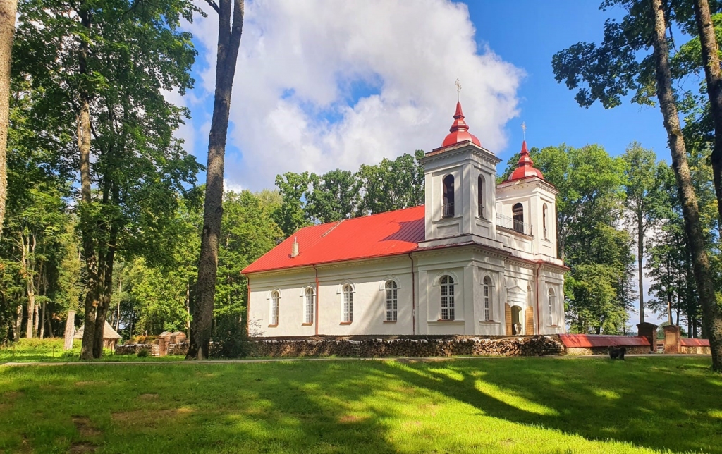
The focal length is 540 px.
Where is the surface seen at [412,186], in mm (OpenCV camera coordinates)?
(4555, -3564, 47125)

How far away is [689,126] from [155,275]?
38040mm

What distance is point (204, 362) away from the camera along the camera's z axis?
44.1ft

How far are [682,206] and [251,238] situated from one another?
110 ft

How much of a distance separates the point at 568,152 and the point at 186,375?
3808 centimetres

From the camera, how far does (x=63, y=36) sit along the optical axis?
57.6 feet

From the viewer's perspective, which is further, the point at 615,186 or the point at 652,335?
the point at 615,186

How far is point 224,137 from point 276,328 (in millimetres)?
18750

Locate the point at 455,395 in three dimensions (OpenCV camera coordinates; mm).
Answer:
(2005, 3556, 11336)

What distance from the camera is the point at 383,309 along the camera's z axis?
2750 centimetres

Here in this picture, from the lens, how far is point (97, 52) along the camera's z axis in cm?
1898

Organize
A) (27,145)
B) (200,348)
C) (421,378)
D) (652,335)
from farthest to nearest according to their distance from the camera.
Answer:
(652,335) > (27,145) > (200,348) > (421,378)

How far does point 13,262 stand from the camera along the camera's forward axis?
36438 millimetres

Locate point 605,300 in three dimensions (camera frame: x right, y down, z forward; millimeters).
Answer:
(17887, 5394, 39250)

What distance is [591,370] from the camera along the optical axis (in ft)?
48.5

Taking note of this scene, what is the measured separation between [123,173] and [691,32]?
19760mm

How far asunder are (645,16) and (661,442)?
14.7 m

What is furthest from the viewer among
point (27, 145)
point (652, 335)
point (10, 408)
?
point (652, 335)

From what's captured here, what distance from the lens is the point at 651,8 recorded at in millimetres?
16594

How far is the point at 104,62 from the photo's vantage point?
18.8 meters

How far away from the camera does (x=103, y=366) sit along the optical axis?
11570 mm

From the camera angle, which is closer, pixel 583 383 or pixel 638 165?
pixel 583 383

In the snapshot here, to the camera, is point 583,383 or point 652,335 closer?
point 583,383
